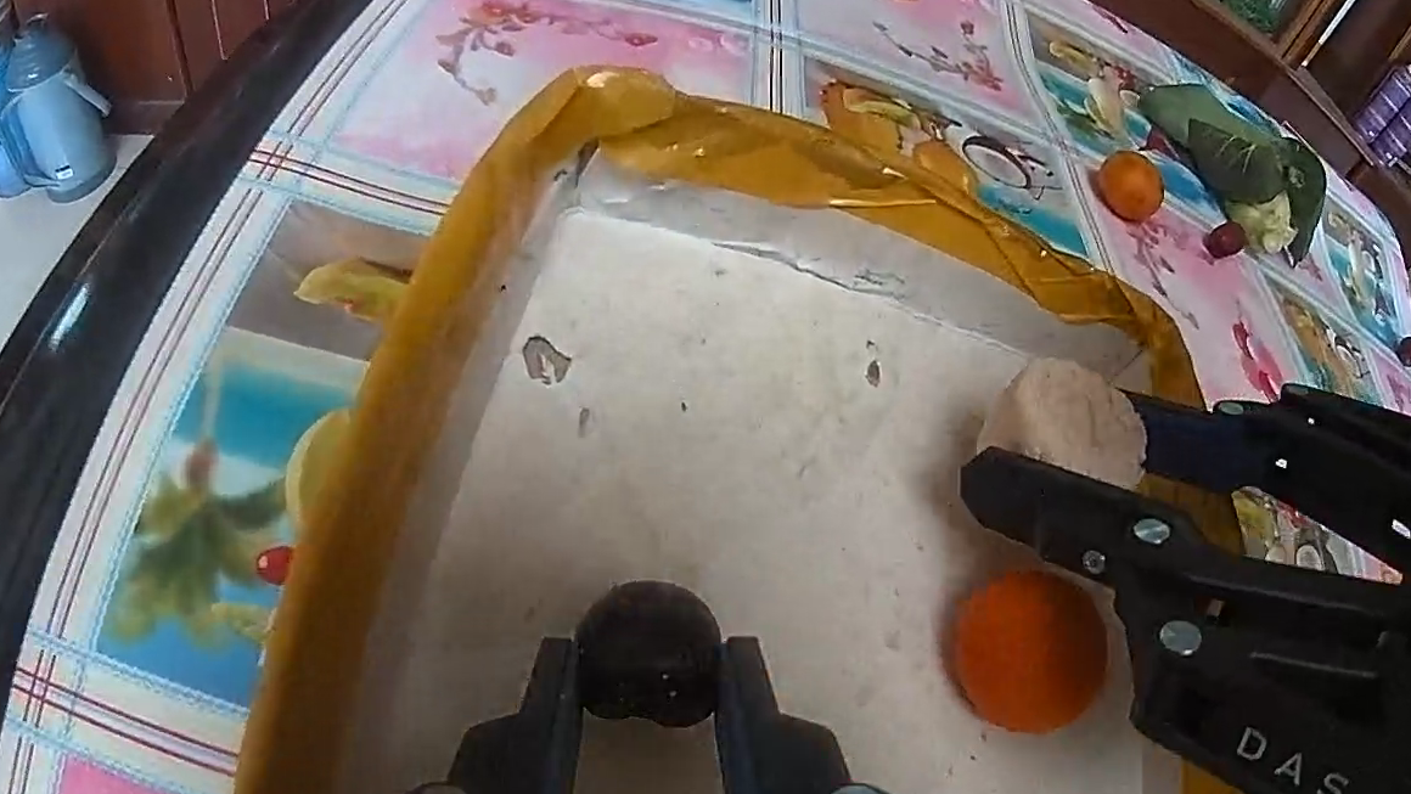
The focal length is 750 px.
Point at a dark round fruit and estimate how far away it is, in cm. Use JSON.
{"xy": [648, 653], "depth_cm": 11.4}
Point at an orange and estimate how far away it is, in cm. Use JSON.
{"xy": [1032, 649], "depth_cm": 13.2}
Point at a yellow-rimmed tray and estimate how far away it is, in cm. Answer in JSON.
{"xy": [399, 410], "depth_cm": 10.9}
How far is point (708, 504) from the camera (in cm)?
16.0
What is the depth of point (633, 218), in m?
0.186
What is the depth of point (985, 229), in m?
0.173
